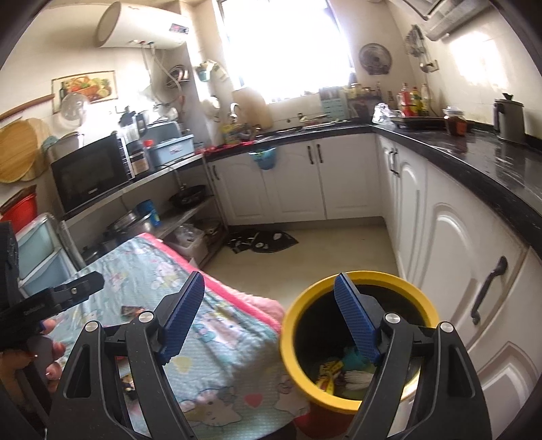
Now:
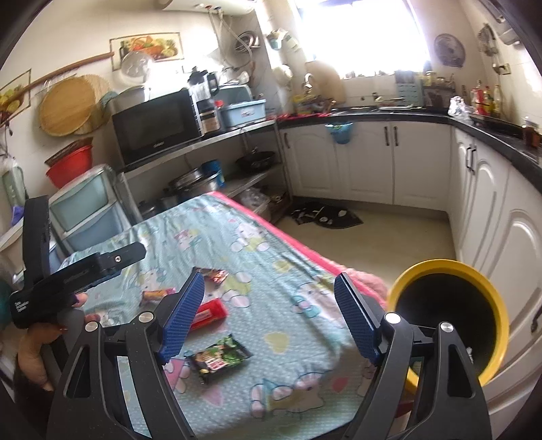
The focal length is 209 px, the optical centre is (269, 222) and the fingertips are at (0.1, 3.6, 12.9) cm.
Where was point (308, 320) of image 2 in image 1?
[205, 344]
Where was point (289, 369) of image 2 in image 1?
[191, 386]
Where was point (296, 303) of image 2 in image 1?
[197, 330]
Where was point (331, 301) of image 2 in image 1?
[225, 327]
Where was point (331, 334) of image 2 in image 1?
[222, 355]
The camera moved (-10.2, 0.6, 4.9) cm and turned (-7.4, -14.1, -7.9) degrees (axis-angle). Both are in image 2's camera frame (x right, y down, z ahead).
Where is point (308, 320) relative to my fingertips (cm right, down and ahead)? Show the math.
Match in image 1: (205, 344)
Lens distortion: too large to triangulate
Depth by eye ≈ 26.0 cm
Right of the camera ≈ 5.3 cm
Down from the camera ≈ 13.4 cm
Offset = (right, down, depth) - fingertips = (5.3, 13.4, 26.0) - (0.1, 3.6, 12.9) = (5.2, 9.8, 13.1) cm
Between the fingers? no
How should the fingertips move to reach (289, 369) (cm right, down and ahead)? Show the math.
Match in image 1: (191, 386)
Lens distortion: too large to triangulate
Depth by eye ≈ 20.2 cm
Right of the camera ≈ 2.3 cm
Down from the camera ≈ 17.5 cm
Offset = (right, down, depth) - fingertips = (2.3, 17.5, 20.2) - (0.1, 3.6, 12.9) = (2.2, 13.9, 7.3) cm
Between the fingers? no
